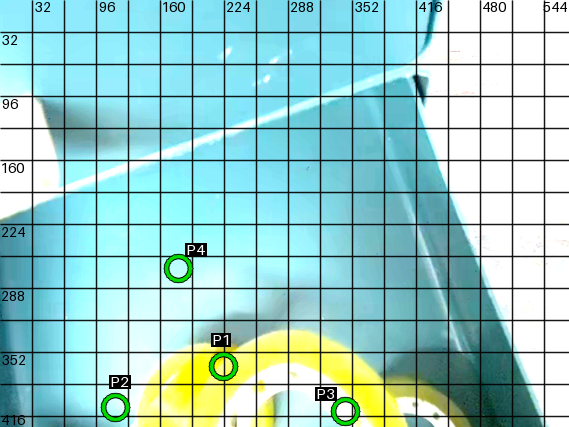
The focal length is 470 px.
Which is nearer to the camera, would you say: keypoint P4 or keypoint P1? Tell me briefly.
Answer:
Keypoint P1 is the nearer one.
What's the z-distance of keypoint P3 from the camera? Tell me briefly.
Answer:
Its depth is about 84 millimeters.
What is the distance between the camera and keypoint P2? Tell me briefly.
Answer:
Its depth is about 186 millimeters.
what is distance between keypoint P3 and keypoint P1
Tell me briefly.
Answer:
I'd say 23 millimeters.
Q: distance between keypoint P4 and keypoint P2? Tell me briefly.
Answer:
I'd say 56 millimeters.
